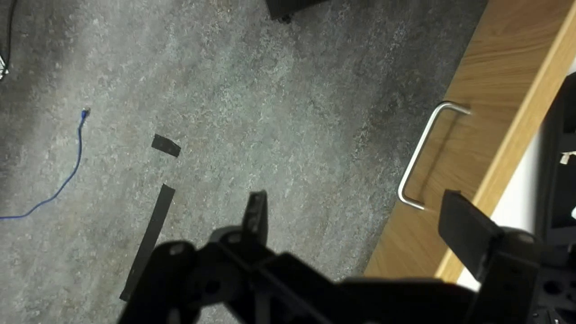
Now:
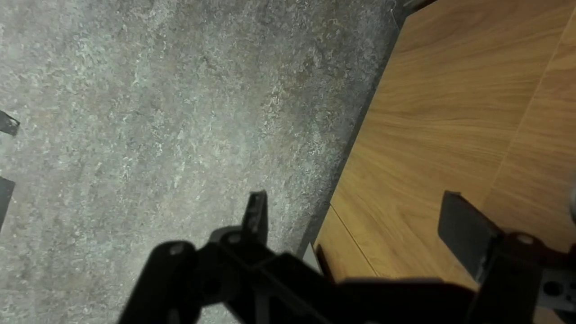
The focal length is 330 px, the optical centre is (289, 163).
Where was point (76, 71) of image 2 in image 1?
[220, 112]
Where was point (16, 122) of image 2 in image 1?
[178, 147]
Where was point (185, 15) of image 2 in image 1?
[299, 70]
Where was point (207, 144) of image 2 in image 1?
[311, 165]
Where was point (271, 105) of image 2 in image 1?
[361, 137]
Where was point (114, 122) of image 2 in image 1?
[244, 148]
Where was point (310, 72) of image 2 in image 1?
[394, 111]
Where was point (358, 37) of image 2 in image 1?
[434, 83]
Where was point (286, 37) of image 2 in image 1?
[375, 85]
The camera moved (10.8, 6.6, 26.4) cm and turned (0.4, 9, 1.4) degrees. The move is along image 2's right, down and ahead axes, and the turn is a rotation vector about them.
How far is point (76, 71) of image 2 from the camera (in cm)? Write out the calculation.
Same point in image 1: (220, 112)
Lens distortion: small
With the camera's turn undone = (220, 112) rotated by (-0.4, -9, -1.4) degrees = (162, 114)
Parallax in x = 162 - 76 = 86 px
Pixels from centre = 162 - 289 = -127 px
Depth = (focal length * move right - pixels from centre * move ahead) / parallax = (330 * 10.8 - (-127) * 26.4) / 86 = (3564 - (-3352.8)) / 86 = 6916.8 / 86 = 80.4 cm
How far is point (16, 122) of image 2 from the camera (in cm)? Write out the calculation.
Same point in image 1: (178, 147)
Lens distortion: small
With the camera's turn undone = (178, 147) rotated by (-0.4, -9, -1.4) degrees = (116, 152)
Parallax in x = 116 - 16 = 100 px
Pixels from centre = 116 - 289 = -173 px
Depth = (focal length * move right - pixels from centre * move ahead) / parallax = (330 * 10.8 - (-173) * 26.4) / 100 = (3564 - (-4567.2)) / 100 = 8131.2 / 100 = 81.3 cm
